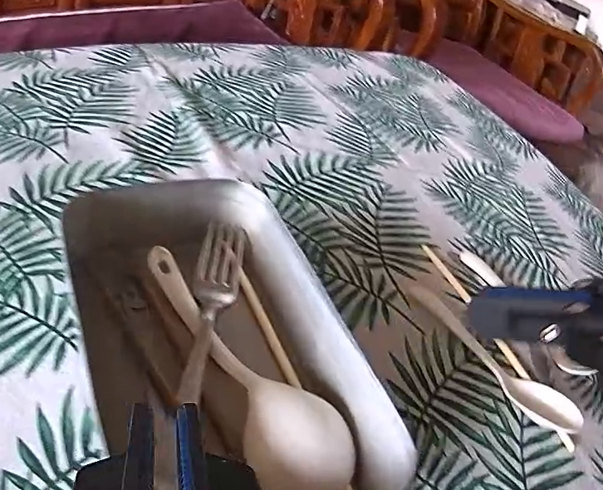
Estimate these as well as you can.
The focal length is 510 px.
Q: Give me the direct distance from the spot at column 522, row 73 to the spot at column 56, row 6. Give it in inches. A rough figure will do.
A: Best guess: 52 inches.
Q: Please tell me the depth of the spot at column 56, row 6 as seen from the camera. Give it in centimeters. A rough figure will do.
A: It's roughly 102 centimeters from the lens.
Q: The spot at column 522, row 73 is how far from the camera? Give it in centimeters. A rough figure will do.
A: Maybe 143 centimeters.
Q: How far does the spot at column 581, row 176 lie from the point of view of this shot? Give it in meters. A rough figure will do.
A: The spot at column 581, row 176 sits about 1.65 meters away.
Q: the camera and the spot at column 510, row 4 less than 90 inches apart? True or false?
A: true
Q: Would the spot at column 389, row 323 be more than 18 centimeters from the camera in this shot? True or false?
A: true
